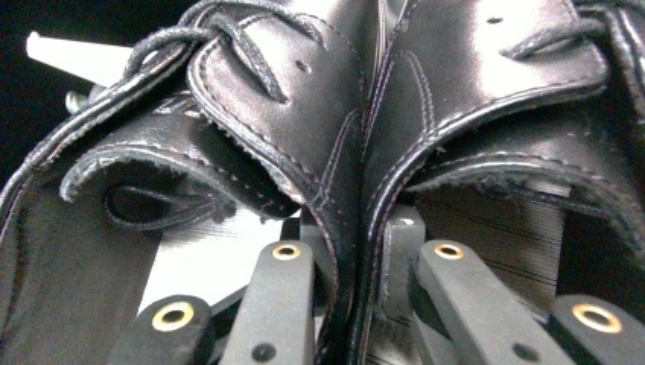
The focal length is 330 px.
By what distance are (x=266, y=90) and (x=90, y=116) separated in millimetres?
47

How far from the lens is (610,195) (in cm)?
6.7

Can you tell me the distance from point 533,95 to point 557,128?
1.0 cm

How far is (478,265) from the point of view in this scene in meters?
0.067

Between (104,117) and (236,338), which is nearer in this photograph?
(236,338)

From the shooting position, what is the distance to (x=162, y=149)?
2.90 inches

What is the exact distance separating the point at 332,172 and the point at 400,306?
37mm

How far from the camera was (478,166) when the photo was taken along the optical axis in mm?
72

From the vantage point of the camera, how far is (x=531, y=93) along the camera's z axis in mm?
70

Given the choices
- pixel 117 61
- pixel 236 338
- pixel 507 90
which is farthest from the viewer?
pixel 117 61

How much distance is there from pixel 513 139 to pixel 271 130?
0.054 m

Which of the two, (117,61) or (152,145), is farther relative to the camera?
(117,61)

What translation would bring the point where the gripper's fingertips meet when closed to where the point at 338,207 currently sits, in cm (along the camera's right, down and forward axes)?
(-0.5, 0.0, -3.3)

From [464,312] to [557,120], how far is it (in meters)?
0.050

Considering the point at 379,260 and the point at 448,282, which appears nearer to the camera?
the point at 448,282

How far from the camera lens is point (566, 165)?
0.222ft

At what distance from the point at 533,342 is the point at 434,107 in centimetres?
5.3

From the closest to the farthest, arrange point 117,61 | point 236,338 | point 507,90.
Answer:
point 236,338 < point 507,90 < point 117,61

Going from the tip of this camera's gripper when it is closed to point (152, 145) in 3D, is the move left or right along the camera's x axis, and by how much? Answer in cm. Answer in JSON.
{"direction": "left", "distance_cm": 4.7}

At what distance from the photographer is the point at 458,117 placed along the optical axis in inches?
2.92

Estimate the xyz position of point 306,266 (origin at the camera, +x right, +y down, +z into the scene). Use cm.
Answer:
(-0.3, 1.7, 6.7)

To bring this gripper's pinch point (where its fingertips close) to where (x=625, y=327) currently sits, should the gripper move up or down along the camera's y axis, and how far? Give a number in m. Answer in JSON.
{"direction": "down", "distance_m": 0.017}

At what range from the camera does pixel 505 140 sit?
0.241 ft

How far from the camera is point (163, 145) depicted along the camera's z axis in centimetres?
7.5

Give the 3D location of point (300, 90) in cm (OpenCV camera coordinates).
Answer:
(-0.6, -2.5, 9.1)

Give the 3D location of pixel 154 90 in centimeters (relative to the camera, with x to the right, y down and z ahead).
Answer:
(-4.5, -2.5, 8.9)

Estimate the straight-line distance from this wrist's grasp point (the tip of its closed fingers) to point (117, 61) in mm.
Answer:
256
